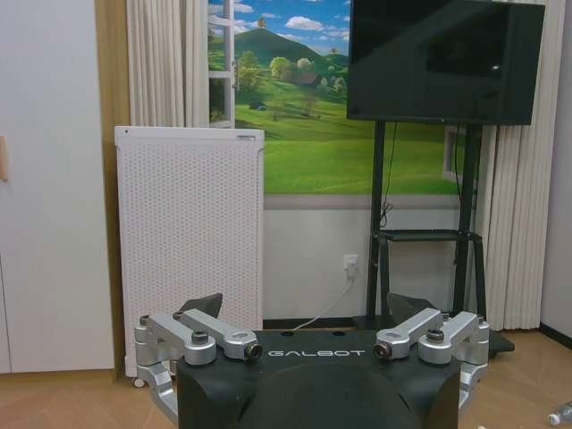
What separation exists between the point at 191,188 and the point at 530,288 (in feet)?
6.320

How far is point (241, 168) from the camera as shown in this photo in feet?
4.532

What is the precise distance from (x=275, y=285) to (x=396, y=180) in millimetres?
907

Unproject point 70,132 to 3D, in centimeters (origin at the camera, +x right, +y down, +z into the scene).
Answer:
(-82.1, -33.3, 132.8)

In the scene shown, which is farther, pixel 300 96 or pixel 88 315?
pixel 300 96

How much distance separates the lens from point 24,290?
54.86 inches

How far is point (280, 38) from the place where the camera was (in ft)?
5.982

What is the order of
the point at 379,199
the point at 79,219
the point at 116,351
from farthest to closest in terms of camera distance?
the point at 379,199, the point at 116,351, the point at 79,219

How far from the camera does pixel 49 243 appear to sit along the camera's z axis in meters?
1.376

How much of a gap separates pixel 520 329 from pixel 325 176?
1.464m

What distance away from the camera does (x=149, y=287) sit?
1409 millimetres

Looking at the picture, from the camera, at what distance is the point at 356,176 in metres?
1.964

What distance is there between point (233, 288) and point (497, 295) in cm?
150.9

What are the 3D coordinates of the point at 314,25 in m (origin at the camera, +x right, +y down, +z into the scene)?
(0.142, -1.017, 1.829)

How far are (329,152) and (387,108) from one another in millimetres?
394

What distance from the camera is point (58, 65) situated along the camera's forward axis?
4.244ft

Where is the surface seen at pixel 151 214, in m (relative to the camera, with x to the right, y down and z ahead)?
(-0.525, -0.025, 1.368)

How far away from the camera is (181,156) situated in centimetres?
134.9

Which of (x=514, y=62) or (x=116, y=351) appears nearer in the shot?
(x=116, y=351)

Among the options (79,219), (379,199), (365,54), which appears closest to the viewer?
(79,219)

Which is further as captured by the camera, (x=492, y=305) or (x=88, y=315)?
(x=492, y=305)

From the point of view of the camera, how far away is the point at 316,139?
1.915 metres

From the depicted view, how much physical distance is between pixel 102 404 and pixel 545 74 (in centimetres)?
259.5
